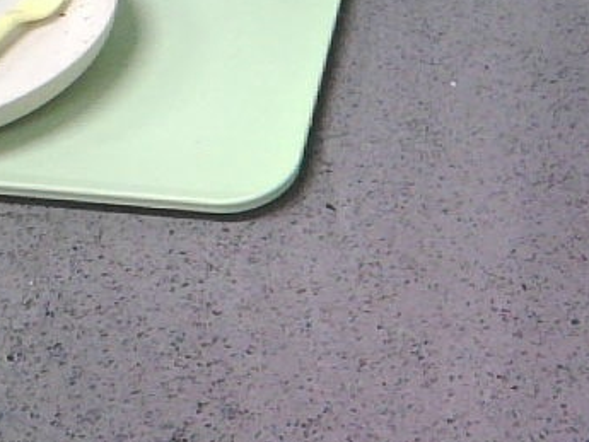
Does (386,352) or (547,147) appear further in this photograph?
(547,147)

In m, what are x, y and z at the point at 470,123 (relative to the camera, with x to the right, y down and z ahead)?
(0.091, -0.051, 0.432)

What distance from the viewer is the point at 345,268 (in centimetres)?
37.2

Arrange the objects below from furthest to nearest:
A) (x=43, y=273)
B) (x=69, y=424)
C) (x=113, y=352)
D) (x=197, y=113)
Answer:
(x=197, y=113) > (x=43, y=273) > (x=113, y=352) > (x=69, y=424)

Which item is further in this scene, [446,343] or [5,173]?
[5,173]

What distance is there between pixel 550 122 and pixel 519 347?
144 millimetres

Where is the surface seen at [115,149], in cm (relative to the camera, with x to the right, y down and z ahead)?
(-8.8, -3.5, 43.4)

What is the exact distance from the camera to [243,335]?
0.352m

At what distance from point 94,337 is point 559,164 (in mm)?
231

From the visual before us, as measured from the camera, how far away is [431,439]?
312 mm

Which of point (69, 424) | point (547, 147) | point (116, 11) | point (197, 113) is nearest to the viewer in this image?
point (69, 424)

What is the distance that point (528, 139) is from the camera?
42.1cm

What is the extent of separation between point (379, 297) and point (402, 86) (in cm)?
14.6

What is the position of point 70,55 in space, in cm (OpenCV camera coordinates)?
(-12.3, -9.1, 49.1)

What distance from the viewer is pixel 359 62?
1.553ft

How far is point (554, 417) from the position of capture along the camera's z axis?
0.313 meters

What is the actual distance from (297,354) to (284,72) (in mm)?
185

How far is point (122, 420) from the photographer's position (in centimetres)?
33.0

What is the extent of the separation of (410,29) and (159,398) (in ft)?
0.878

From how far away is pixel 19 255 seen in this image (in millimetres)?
393

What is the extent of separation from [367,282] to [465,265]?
4.4cm

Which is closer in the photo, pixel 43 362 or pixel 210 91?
pixel 43 362

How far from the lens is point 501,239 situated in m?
0.376
